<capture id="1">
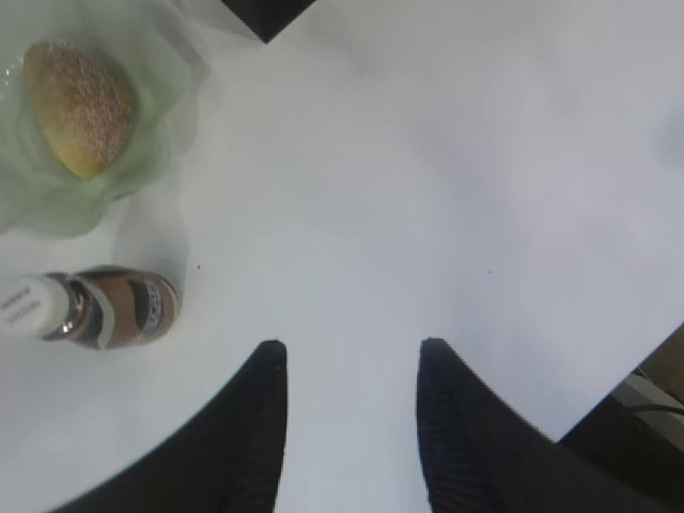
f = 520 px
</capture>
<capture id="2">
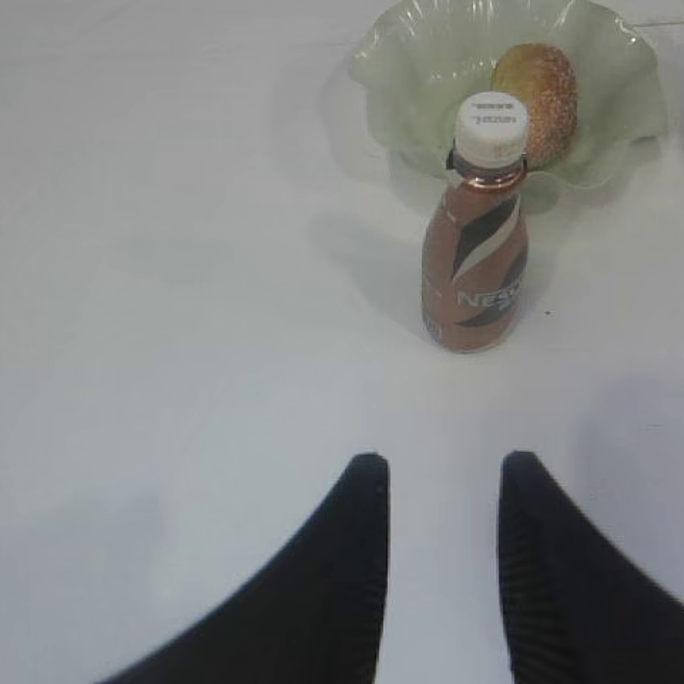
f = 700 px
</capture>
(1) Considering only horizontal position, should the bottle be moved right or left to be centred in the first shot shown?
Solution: right
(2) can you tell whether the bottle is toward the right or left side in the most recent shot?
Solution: right
